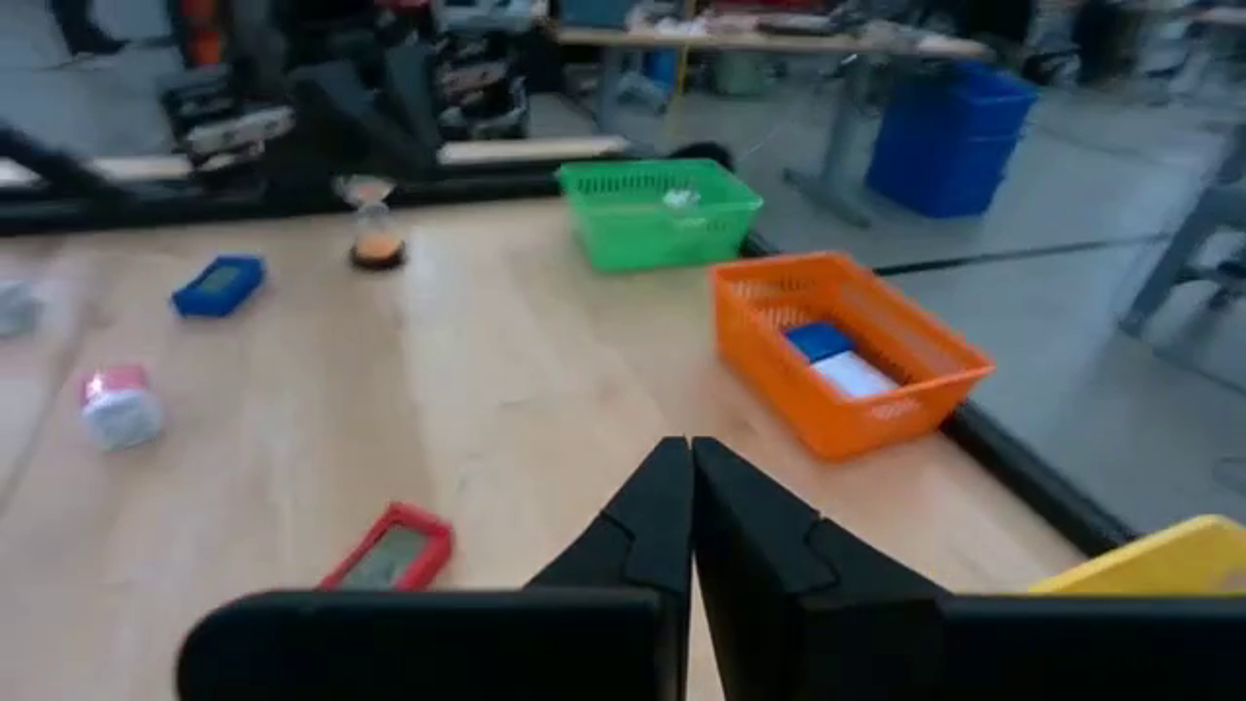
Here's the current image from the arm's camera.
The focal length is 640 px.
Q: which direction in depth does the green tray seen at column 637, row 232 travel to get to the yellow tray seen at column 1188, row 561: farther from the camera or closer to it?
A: closer
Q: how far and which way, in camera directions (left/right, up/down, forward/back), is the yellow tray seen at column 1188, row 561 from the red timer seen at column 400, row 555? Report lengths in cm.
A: 34.0cm right, then 0.1cm down, then 0.6cm back
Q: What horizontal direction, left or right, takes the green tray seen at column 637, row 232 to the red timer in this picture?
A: left
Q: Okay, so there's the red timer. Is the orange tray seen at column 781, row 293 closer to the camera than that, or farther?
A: farther
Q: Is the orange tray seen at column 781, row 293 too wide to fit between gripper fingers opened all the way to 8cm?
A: yes
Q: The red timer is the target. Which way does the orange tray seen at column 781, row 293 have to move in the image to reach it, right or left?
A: left
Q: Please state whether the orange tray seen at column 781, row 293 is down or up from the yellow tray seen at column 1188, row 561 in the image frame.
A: up
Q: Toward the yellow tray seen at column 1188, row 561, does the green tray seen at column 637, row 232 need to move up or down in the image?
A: down
